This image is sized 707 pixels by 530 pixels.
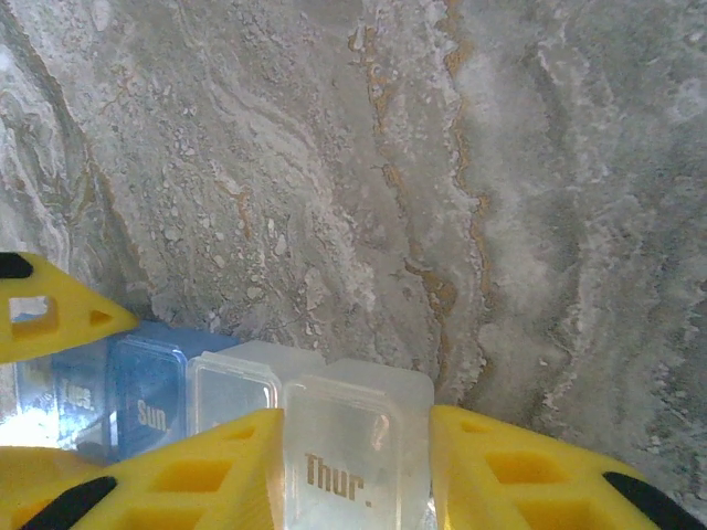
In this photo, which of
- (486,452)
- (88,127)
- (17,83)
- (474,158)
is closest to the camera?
(486,452)

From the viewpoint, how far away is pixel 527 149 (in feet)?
0.284

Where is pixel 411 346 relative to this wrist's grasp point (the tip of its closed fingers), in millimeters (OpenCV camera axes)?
(12, -16, 9)

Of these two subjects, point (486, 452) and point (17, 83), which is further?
point (17, 83)

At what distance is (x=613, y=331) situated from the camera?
0.082 meters

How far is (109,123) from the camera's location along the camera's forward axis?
151mm

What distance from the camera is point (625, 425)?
0.270 ft

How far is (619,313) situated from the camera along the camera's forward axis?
0.266 feet

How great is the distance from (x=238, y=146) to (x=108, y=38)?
72mm

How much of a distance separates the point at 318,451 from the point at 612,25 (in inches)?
3.93

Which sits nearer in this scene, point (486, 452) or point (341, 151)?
point (486, 452)

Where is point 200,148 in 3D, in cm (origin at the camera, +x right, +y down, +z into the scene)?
(-4.7, -3.6, 13.1)

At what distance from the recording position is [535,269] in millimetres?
88

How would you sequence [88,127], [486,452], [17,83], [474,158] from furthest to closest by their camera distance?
1. [17,83]
2. [88,127]
3. [474,158]
4. [486,452]

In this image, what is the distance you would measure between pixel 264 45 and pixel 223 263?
0.204ft

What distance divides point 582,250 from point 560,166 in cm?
1.7

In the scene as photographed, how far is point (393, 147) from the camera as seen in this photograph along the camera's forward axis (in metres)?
0.101

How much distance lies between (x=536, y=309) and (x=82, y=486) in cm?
8.5

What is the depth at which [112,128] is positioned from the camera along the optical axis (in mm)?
151

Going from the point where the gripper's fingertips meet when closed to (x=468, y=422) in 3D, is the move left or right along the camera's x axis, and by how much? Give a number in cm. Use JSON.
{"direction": "right", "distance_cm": 2.1}

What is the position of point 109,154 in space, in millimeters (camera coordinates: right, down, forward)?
(-87, -40, 153)

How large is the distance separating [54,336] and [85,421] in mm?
32

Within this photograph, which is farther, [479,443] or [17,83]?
[17,83]

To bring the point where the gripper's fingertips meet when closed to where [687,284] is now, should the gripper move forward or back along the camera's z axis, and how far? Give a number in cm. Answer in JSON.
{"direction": "back", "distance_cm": 1.7}

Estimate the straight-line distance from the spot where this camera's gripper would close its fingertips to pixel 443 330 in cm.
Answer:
2.8

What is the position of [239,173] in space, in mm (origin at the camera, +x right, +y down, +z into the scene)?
(-33, -26, 124)

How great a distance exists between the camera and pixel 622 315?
0.081 metres
